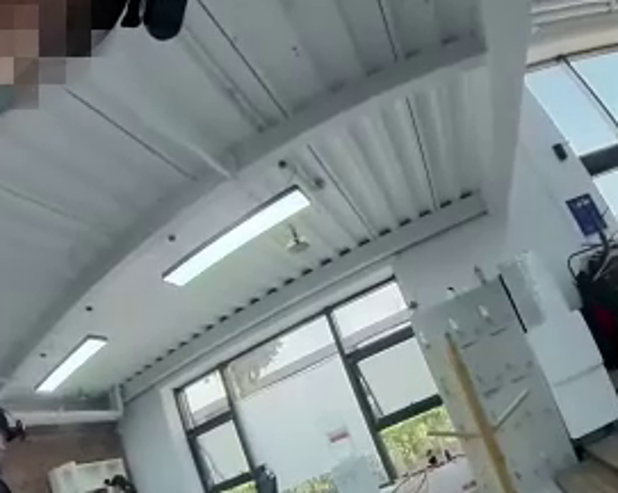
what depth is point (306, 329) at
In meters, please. Somewhere near 4.19 m.
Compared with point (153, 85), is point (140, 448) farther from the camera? yes
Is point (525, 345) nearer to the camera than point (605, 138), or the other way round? The nearer one is point (525, 345).
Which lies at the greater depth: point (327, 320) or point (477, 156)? Point (327, 320) is the more distant one.
